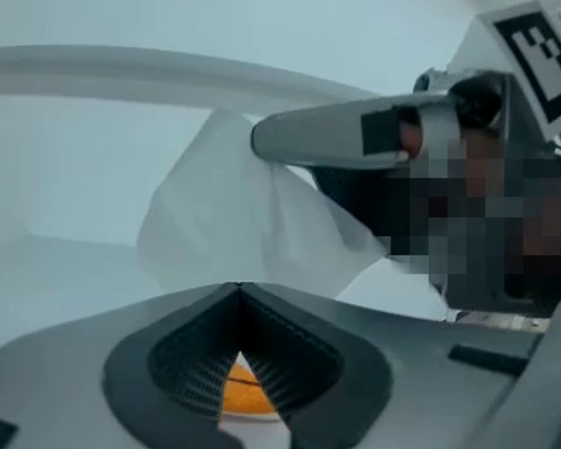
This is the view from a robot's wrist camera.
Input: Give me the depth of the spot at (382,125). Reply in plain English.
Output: The depth is 0.102 metres.
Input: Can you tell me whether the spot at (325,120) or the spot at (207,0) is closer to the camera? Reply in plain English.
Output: The spot at (325,120) is nearer.
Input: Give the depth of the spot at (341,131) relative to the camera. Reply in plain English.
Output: Estimated at 0.108 metres.
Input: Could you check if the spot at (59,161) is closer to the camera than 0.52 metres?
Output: No.
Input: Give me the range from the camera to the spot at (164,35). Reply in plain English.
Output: Looks like 0.585 metres.
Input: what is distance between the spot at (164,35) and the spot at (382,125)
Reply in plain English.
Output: Straight line: 0.885 metres.
